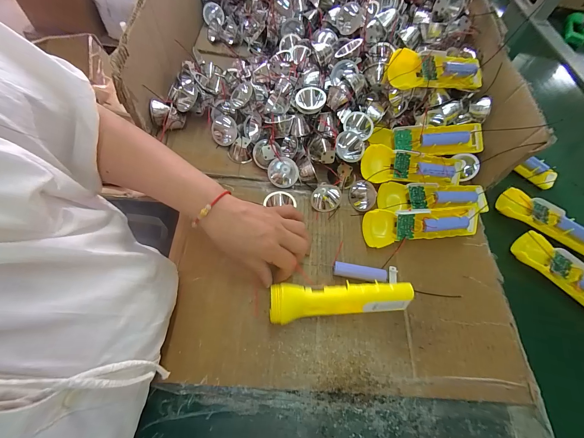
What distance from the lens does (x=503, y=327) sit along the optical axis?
0.309 m

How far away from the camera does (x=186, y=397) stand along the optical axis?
275 millimetres

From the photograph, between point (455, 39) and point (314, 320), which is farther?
point (455, 39)

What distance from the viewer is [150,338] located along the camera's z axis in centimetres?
23.2

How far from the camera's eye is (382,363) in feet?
0.960

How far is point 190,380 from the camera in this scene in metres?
0.278

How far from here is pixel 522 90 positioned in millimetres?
338

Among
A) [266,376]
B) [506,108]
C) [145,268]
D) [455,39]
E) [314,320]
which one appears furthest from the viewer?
[455,39]

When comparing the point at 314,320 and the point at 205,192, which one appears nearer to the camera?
the point at 205,192

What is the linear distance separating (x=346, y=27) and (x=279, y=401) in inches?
20.82

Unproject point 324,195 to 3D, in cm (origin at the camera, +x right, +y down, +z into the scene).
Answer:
(4.8, -3.4, 39.0)

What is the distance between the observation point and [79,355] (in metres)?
0.175

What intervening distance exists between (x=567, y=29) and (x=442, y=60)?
21.68 inches

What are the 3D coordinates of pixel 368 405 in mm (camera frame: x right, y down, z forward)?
(80, 196, 277)

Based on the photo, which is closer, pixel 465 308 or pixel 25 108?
pixel 25 108

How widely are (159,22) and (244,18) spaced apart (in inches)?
8.39

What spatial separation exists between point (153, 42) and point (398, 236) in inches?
16.99

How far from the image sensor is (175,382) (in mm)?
277

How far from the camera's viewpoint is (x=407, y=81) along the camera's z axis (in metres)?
0.339

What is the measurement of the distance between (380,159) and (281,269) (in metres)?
0.204

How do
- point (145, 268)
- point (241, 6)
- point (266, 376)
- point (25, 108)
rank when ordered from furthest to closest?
1. point (241, 6)
2. point (266, 376)
3. point (145, 268)
4. point (25, 108)

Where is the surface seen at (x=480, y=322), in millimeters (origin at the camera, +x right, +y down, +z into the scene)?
(223, 122, 313)

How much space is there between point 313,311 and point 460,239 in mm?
232
